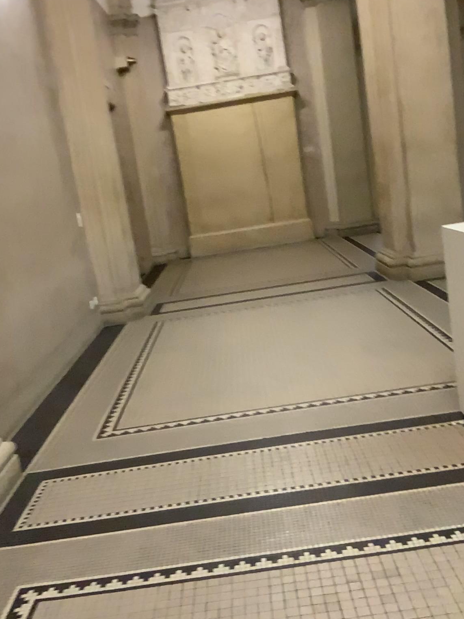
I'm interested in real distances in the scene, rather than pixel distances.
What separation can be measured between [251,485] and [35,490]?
3.58ft

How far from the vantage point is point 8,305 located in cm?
443

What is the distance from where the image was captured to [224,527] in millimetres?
2678

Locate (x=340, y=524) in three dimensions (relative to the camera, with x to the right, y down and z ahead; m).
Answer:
(0.42, 0.83, 2.56)

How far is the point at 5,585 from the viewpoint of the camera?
8.31 feet

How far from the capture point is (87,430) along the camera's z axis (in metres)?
4.00

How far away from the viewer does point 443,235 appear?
119 inches

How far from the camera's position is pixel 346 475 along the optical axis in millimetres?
3017

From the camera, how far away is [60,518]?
297cm

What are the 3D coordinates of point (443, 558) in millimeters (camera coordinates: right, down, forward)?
(726, 851, 2274)

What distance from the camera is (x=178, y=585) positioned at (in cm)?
235

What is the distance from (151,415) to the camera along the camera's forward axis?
4.09 meters

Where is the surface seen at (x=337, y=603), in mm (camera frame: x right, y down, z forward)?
(340, 949, 2147)

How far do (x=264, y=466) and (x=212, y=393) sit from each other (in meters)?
1.16
